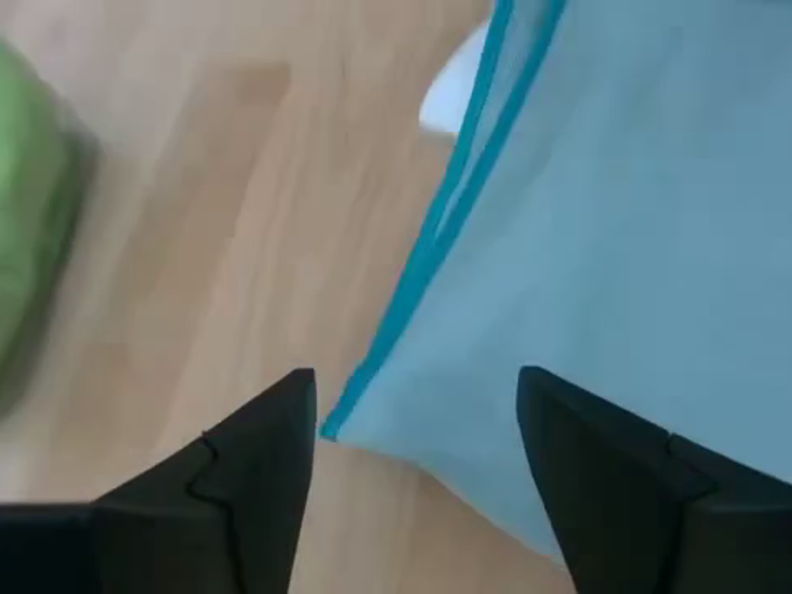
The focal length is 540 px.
Question: The white tag @ (451, 89) sideways from the fingers: how far in cm? Return JSON. Use signs: + is right.
Answer: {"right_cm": 2.1}

Question: How far ahead of the fingertips, along the gripper's axis, is the white tag @ (451, 89) in cm? Return JSON.
Answer: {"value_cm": 12.7}

